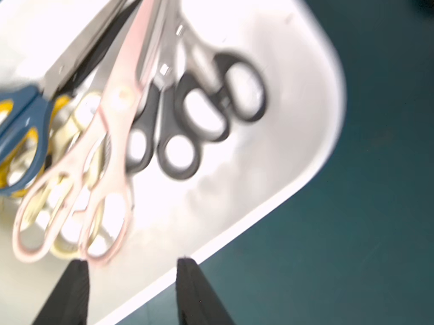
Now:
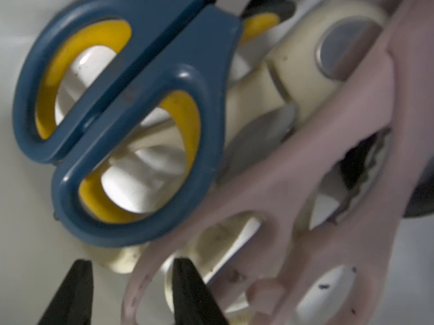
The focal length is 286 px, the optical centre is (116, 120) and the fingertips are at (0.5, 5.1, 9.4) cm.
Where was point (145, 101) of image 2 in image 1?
[18, 133]
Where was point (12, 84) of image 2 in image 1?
out of view
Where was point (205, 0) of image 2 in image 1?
[39, 93]
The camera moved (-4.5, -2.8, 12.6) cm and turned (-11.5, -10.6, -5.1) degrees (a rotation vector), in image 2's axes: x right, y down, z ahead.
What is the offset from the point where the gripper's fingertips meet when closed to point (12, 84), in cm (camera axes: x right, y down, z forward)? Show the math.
Match in image 1: out of view, so can't triangulate
Estimated depth ≈ 9.2 cm
Right of the camera = (x - centre x) × depth / focal length = (12 - 116) × 9.2 / 286 = -3.3 cm
Down from the camera = (y - centre y) × depth / focal length = (84 - 120) × 9.2 / 286 = -1.2 cm
From the fingertips = (right, down, depth) - fingertips = (-3.3, -1.2, 9.2) - (0.5, 5.1, 9.4) = (-3.8, -6.3, -0.2) cm
Would the fingertips close on that exact spot? no
